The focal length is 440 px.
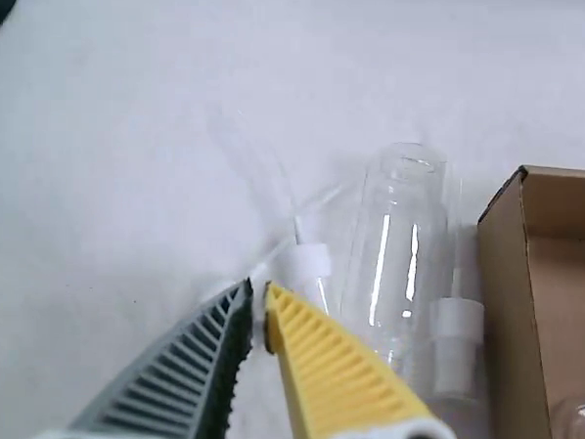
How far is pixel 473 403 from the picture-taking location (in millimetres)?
194

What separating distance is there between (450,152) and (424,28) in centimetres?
11.0

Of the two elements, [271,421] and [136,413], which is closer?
[136,413]

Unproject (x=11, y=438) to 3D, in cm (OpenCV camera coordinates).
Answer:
(-12.1, 9.4, 18.6)

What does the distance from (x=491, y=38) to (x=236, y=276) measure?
0.803 feet

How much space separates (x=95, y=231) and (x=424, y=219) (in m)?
0.178

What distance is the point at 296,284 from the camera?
221 millimetres

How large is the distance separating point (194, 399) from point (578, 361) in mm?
191

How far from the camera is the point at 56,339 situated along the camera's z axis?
208mm

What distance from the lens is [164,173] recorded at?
258mm

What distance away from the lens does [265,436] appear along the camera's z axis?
0.187m

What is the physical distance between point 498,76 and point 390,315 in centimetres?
18.4

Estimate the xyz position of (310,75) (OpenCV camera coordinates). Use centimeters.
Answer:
(1.2, -9.6, 29.7)

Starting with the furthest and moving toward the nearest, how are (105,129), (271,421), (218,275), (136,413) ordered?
(105,129) → (218,275) → (271,421) → (136,413)

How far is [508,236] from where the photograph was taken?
0.645 feet

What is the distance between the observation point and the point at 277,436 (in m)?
0.187

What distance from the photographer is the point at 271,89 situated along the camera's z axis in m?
0.291

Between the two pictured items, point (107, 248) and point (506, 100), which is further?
point (506, 100)

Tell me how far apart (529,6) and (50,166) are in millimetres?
349

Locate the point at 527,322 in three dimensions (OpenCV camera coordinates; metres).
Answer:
(0.089, 0.039, 0.168)

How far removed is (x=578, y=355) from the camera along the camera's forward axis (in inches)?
7.98

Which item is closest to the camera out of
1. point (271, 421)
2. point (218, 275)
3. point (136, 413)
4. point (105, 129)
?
point (136, 413)

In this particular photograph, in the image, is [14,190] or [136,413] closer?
[136,413]
